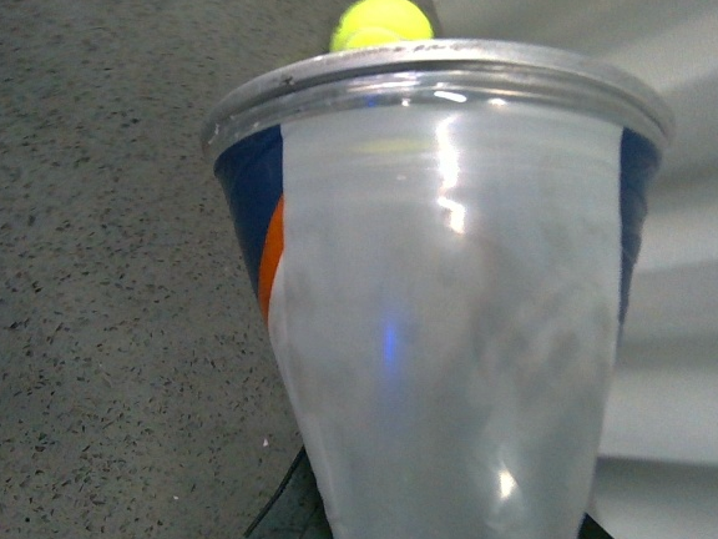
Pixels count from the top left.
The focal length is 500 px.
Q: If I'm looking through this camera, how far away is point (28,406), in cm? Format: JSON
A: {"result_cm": 17.3}
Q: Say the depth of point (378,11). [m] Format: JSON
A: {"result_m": 0.302}
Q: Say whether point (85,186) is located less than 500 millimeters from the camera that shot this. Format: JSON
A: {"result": true}
